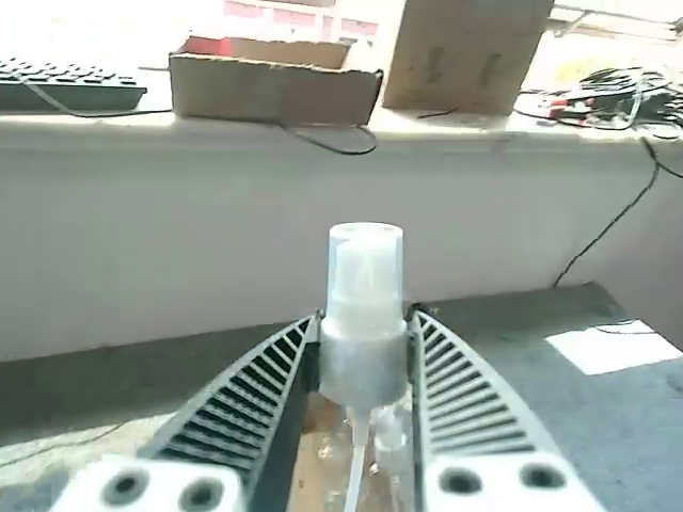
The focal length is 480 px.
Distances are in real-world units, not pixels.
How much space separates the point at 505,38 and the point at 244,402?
58.0 centimetres

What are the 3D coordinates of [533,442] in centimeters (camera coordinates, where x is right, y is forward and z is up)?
(3.4, 8.4, -3.3)

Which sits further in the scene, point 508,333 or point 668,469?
point 508,333

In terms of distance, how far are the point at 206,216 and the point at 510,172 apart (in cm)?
39.3

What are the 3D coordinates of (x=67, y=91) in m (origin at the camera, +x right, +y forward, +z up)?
(-0.215, 0.380, 0.129)

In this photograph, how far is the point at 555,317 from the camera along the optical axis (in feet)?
2.231

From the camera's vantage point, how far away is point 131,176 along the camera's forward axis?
0.459 meters

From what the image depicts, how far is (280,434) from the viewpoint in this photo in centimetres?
9.7

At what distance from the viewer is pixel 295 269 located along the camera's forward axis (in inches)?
23.17

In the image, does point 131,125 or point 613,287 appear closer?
point 131,125

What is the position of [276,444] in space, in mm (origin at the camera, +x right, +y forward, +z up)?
(-12, 94, -37)

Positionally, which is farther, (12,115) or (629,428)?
(629,428)

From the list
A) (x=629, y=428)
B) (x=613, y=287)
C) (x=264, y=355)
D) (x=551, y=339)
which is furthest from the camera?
(x=613, y=287)

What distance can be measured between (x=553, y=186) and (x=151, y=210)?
53.0cm

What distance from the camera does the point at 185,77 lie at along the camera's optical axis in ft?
1.306

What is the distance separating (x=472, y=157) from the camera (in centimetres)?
59.8

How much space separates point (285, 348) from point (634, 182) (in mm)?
789

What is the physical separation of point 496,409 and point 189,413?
60 millimetres

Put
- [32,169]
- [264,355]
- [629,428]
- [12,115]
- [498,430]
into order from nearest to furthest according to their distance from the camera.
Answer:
[498,430] → [264,355] → [12,115] → [32,169] → [629,428]

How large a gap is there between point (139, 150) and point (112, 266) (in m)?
0.129

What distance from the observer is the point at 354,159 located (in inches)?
21.19

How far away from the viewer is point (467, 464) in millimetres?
77

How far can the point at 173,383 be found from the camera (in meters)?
0.502
